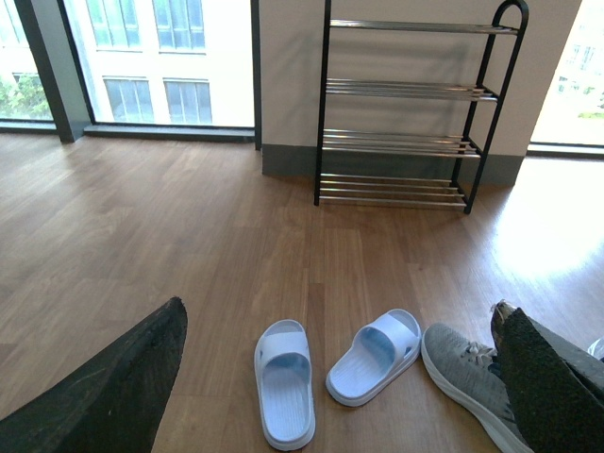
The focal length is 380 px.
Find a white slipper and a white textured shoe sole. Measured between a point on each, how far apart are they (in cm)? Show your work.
White slipper: pixel (384, 349), depth ≈ 67.7 cm
White textured shoe sole: pixel (495, 428), depth ≈ 57.4 cm
Offset in the image plane ≈ 17.5 cm
Depth offset = 67.7 - 57.4 = 10.3 cm
Total distance = √(offset in the image plane² + depth offset²) = √(17.5² + 10.3²) = 20.3 cm
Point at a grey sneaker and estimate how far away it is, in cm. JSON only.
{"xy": [462, 368], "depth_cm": 64.4}
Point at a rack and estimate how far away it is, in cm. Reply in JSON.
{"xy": [355, 189], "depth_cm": 129.6}
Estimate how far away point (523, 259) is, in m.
0.966
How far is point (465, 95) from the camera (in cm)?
112.9
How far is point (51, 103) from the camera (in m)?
1.611
